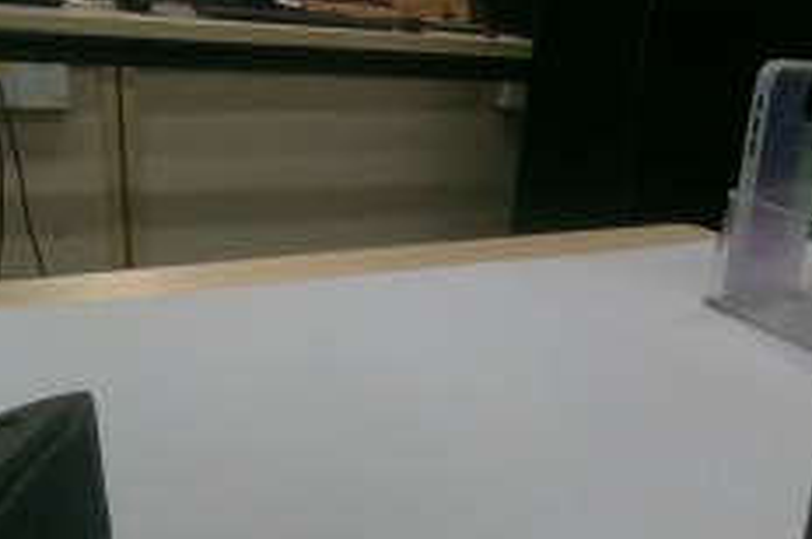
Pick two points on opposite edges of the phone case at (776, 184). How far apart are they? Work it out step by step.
Actual size: about 13.3 cm
Edges: (753, 291), (803, 65)
Size in the image = sqrt((803 - 753)^2 + (291 - 65)^2) = 231 px
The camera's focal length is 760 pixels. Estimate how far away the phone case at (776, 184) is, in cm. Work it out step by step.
Depth = focal length * actual size / size in the image = 760 * 13.3 / 231 = 43.8 cm
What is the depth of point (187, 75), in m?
1.410
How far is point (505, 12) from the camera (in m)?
1.926
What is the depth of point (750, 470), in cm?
31.2
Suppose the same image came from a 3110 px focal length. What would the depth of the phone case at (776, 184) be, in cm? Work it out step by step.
Depth = focal length * actual size / size in the image = 3110 * 13.3 / 231 = 179.1 cm
